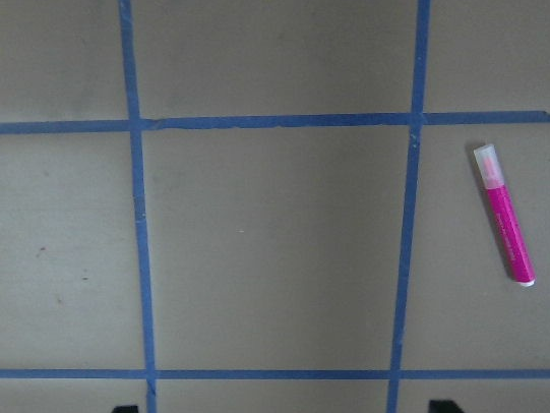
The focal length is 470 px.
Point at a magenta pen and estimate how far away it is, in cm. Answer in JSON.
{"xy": [486, 157], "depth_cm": 39.6}
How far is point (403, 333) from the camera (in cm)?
44.7
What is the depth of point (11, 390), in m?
0.48
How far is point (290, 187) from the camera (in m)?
0.41
